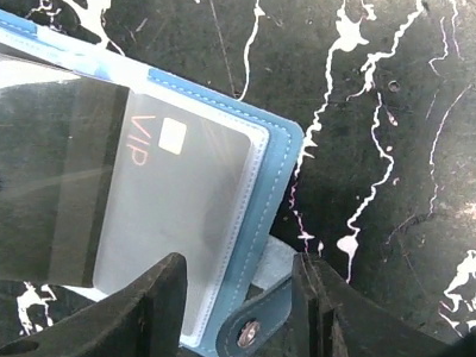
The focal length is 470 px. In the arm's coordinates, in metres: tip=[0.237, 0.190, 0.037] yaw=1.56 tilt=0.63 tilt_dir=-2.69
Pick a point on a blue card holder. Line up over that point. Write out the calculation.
Blue card holder: at (248, 311)
Spot straight below the gripper: (256, 238)
Gap right in the picture: about -0.001 m
Gap up in the picture: about -0.025 m
Picture right, in the arm's axes = (cos(yaw), sin(yaw)) = (cos(1.56), sin(1.56)) = (0.011, 1.000)
Picture up, in the arm's axes = (-sin(yaw), cos(yaw)) = (-1.000, 0.011)
Move = gap right * picture right + gap up * picture up = -0.001 * (0.011, 1.000) + (-0.025) * (-1.000, 0.011) = (0.025, -0.001) m
New position = tip + move = (0.237, 0.190) + (0.025, -0.001) = (0.262, 0.189) m
Distance to move = sqrt(0.025^2 + (-0.001)^2) = 0.025 m
Lined up before the move (within 0.02 m)? 0.025 >= 0.02, so no
